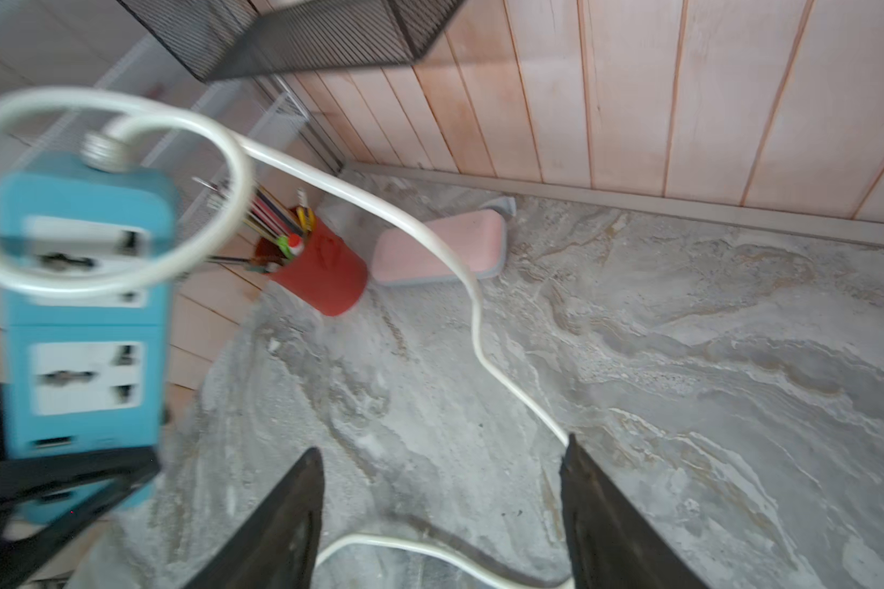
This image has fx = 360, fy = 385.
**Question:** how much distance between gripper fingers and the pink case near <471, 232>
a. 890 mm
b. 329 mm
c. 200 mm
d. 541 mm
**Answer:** b

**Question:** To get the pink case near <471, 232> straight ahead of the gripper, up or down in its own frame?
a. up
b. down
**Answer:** b

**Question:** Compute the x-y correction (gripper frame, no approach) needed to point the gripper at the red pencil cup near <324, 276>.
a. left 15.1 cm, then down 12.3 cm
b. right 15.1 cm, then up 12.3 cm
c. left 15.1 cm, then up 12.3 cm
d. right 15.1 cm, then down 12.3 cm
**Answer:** a

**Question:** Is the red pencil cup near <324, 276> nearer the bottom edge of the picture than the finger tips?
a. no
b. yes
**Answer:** a

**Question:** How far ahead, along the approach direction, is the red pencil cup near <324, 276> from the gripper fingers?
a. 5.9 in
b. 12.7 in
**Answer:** b

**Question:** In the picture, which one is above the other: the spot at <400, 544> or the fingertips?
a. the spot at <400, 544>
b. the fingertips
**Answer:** b

